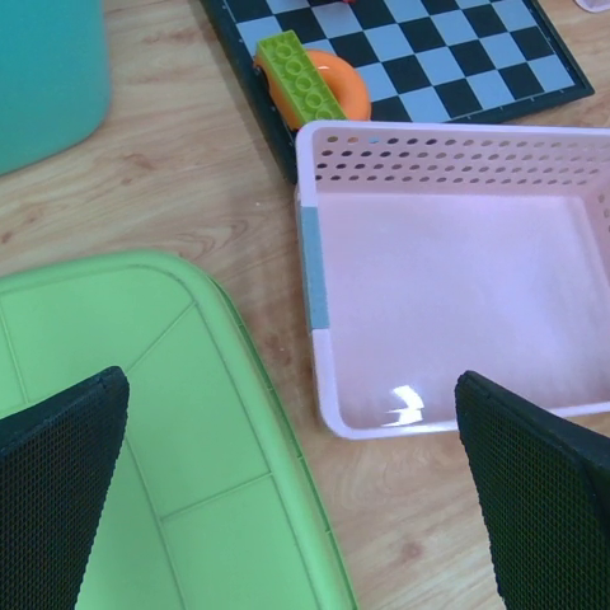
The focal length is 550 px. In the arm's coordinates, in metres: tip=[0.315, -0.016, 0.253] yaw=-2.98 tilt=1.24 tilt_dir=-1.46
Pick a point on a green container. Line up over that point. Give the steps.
Green container: pixel (212, 539)
Spot straight below the gripper: (248, 448)
Error right in the image ≈ -0.016 m
Error up in the image ≈ -0.047 m
Image right, in the arm's axes = (cos(yaw), sin(yaw)) = (cos(-2.98), sin(-2.98)) = (-0.987, -0.161)
Image up, in the arm's axes = (-sin(yaw), cos(yaw)) = (0.161, -0.987)
Move = error right × image right + error up × image up = -0.016 × (-0.987, -0.161) + (-0.047) × (0.161, -0.987) = (0.008, 0.049) m
Goal = tip + move = (0.315, -0.016) + (0.008, 0.049) = (0.323, 0.033) m
Length of the move = √(0.008² + 0.049²) = 0.050 m
Already lined up (within 0.02 m)? 0.050 ≥ 0.02, so no
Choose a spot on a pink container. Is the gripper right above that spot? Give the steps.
Pink container: pixel (482, 263)
Spot straight below the gripper: (248, 448)
Error right in the image ≈ 0.192 m
Error up in the image ≈ 0.164 m
Image right, in the arm's axes = (cos(yaw), sin(yaw)) = (cos(-2.98), sin(-2.98)) = (-0.987, -0.161)
Image up, in the arm's axes = (-sin(yaw), cos(yaw)) = (0.161, -0.987)
Move = error right × image right + error up × image up = 0.192 × (-0.987, -0.161) + 0.164 × (0.161, -0.987) = (-0.163, -0.193) m
Goal = tip + move = (0.315, -0.016) + (-0.163, -0.193) = (0.152, -0.209) m
Length of the move = √((-0.163)² + (-0.193)²) = 0.253 m
Lined up (within 0.02 m)? 0.253 ≥ 0.02, so no
